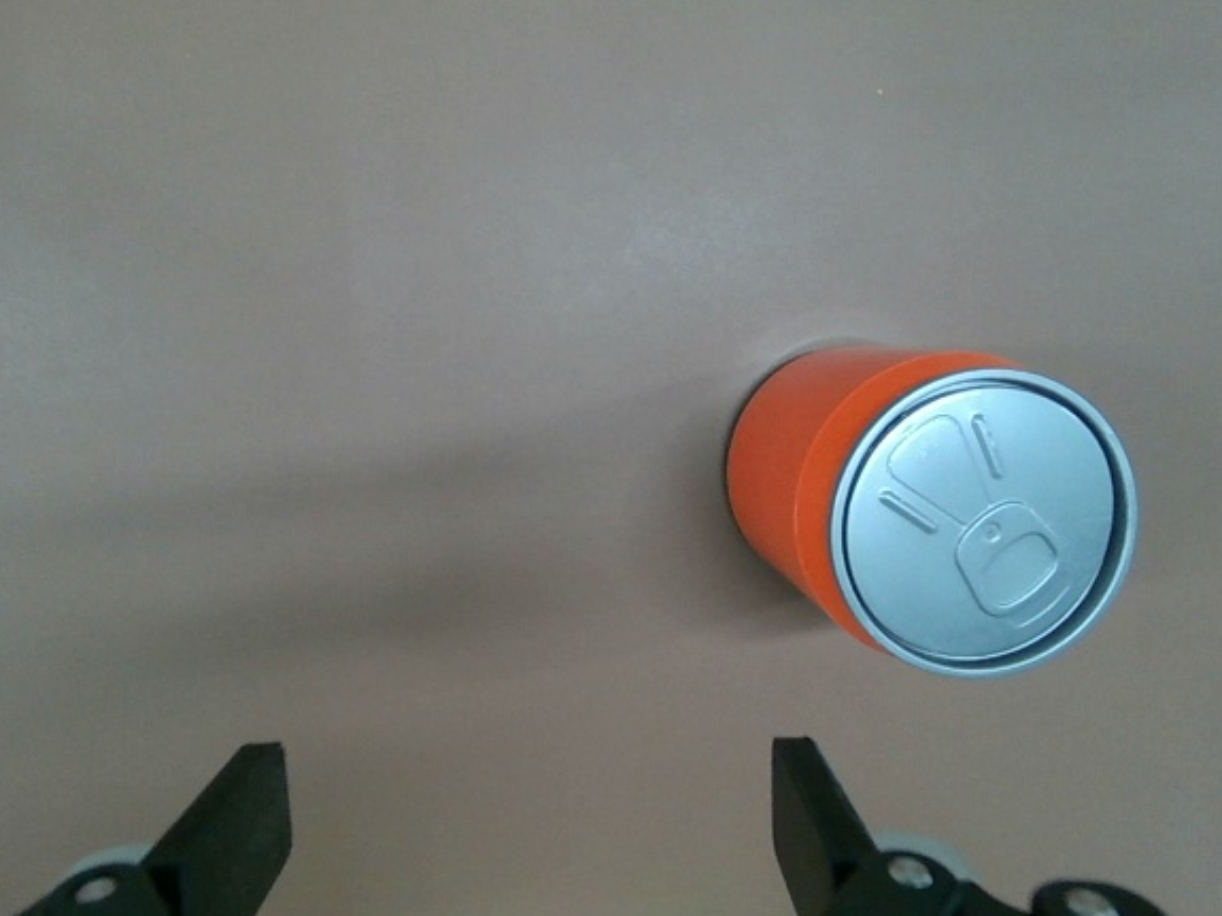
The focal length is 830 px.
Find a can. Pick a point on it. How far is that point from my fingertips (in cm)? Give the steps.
Where the fingertips would meet: at (531, 751), depth ≈ 16.4 cm
Can: at (942, 496), depth ≈ 42.9 cm
Ahead = object depth - fingertip depth = 42.9 - 16.4 = 26.5 cm
Right of the fingertips ≈ 19.8 cm
Down from the fingertips ≈ -3.7 cm
Total distance = √(ahead² + right² + down²) = √(26.5² + 19.8² + (-3.7)²) = 33.3 cm
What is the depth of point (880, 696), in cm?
66.3
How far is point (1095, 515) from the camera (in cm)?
43.7
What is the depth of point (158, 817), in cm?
64.4
